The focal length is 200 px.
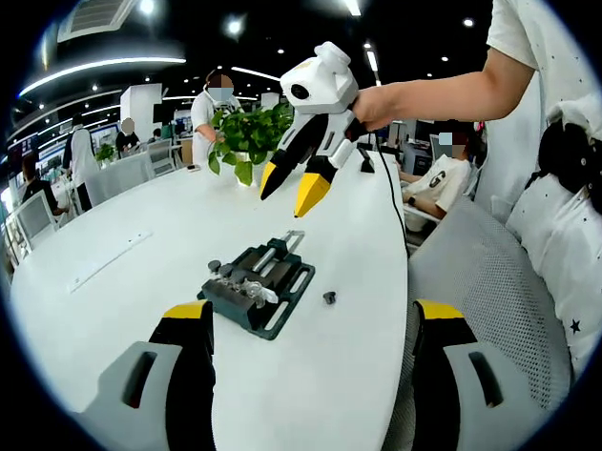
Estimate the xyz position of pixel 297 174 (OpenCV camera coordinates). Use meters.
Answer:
(-0.017, -0.219, 0.859)

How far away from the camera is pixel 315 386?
0.166m

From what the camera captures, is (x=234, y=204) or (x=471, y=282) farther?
(x=234, y=204)

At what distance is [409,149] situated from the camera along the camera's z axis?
2496 mm

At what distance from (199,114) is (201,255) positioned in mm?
1290

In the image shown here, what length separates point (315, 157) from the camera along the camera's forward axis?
21.7 cm

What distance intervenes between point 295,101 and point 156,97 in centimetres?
608.0

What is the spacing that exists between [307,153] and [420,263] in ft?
0.888

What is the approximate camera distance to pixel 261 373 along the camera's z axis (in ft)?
0.589

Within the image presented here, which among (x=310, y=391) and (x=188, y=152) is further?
(x=188, y=152)

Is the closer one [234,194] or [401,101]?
[401,101]

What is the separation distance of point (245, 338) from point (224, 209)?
40.5cm

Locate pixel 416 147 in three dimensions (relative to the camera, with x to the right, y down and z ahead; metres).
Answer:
(1.627, -1.102, 2.381)

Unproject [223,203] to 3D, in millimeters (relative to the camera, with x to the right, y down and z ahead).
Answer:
(-235, -66, 584)

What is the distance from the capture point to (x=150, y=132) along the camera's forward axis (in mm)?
3712

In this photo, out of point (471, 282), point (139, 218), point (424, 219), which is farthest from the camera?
point (424, 219)

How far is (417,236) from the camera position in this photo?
42.34 inches

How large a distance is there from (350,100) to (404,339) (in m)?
0.319

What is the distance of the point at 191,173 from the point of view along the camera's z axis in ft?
3.124

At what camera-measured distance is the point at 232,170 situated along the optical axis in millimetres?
957

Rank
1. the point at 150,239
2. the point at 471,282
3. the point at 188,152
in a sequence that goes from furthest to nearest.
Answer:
the point at 188,152 → the point at 150,239 → the point at 471,282

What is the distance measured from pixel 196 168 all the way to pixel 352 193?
2.817 feet

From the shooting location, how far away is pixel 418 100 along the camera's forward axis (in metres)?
0.190
